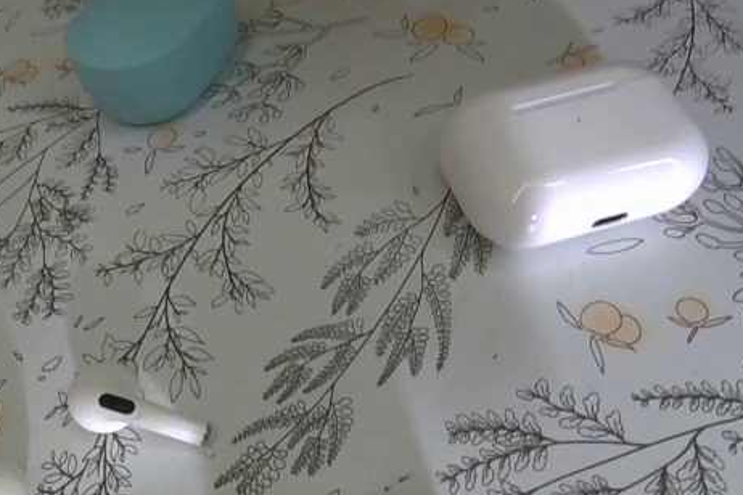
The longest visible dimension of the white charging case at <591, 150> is 5.7 cm.
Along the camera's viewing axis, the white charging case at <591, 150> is 14.1 cm out.
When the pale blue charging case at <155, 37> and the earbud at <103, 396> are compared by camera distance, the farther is the pale blue charging case.
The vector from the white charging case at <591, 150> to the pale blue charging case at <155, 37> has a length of 11.9 cm.
